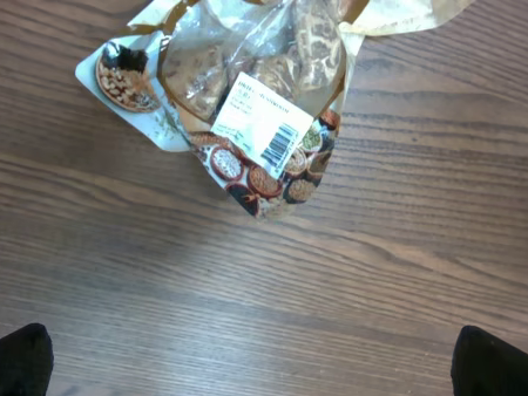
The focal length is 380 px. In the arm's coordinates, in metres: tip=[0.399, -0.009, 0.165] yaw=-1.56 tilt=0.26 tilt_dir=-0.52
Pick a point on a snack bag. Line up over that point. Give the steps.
Snack bag: at (223, 75)
Going straight down, the gripper lands at: (212, 201)
Offset right in the image ≈ 0.005 m
Offset up in the image ≈ 0.078 m
Image right, in the arm's axes = (cos(yaw), sin(yaw)) = (cos(-1.56), sin(-1.56)) = (0.011, -1.000)
Image up, in the arm's axes = (-sin(yaw), cos(yaw)) = (1.000, 0.011)
Move = offset right × image right + offset up × image up = 0.005 × (0.011, -1.000) + 0.078 × (1.000, 0.011) = (0.078, -0.004) m
Target = tip + move = (0.399, -0.009) + (0.078, -0.004) = (0.477, -0.013) m
Distance to move = √(0.078² + (-0.004)²) = 0.078 m
Lined up before the move (within 0.02 m)? 0.078 ≥ 0.02, so no
